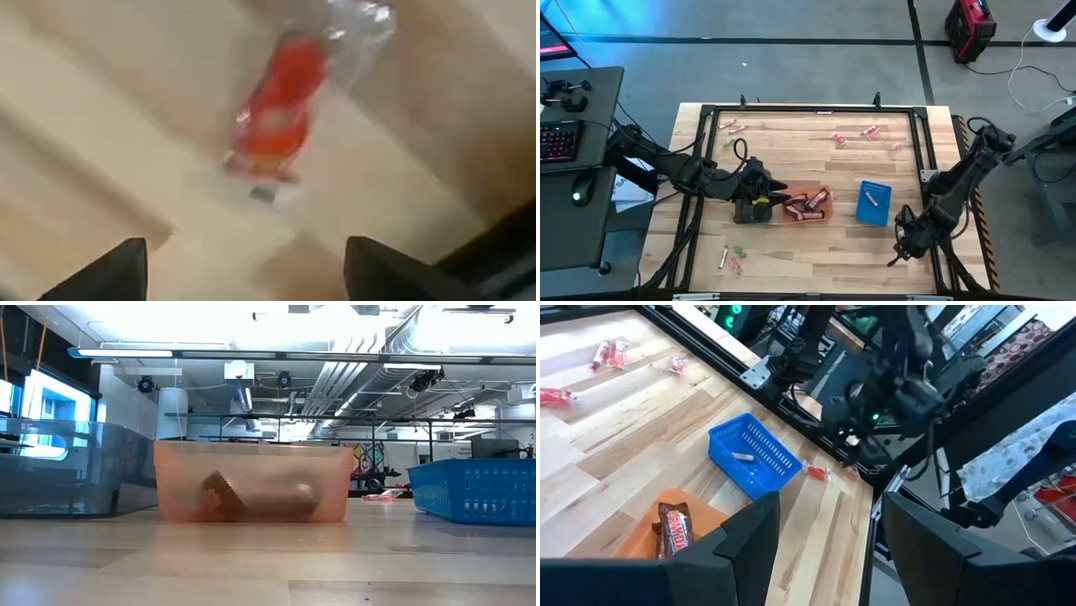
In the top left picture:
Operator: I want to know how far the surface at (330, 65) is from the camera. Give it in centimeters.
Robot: Approximately 16.0 centimeters.
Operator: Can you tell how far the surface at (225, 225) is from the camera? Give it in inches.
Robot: About 7.6 inches from the camera.
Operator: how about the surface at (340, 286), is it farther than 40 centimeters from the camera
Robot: No
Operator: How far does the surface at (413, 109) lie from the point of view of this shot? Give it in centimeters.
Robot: The surface at (413, 109) sits about 16.7 centimeters away.
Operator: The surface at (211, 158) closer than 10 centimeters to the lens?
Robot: No
